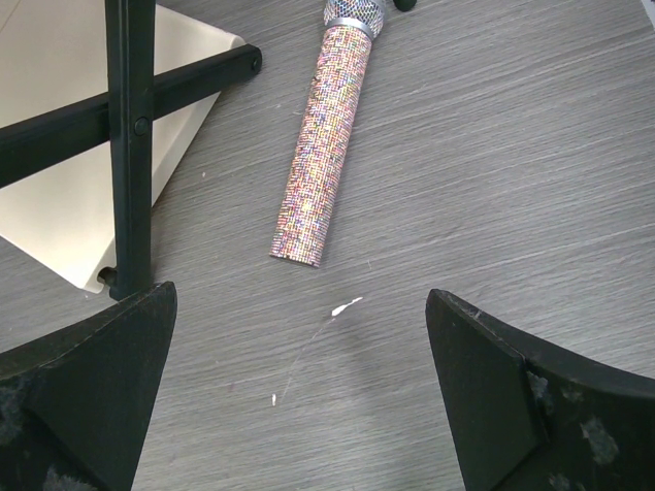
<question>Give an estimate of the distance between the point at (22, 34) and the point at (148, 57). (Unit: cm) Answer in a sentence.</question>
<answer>A string stretched from the point at (22, 34) to the point at (148, 57) would measure 26.3 cm.</answer>
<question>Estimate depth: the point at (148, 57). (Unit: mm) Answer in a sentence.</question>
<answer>In camera coordinates, the point at (148, 57) has a depth of 244 mm.</answer>
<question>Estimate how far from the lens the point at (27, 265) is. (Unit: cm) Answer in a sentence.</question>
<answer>The point at (27, 265) lies at roughly 38.6 cm from the camera.</answer>
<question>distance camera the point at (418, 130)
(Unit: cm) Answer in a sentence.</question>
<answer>From the viewpoint of this photo, the point at (418, 130) is 36.2 cm away.</answer>
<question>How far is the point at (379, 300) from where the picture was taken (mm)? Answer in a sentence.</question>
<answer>The z-distance from the camera to the point at (379, 300) is 342 mm.</answer>
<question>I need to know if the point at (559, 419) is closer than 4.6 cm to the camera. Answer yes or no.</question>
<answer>No</answer>
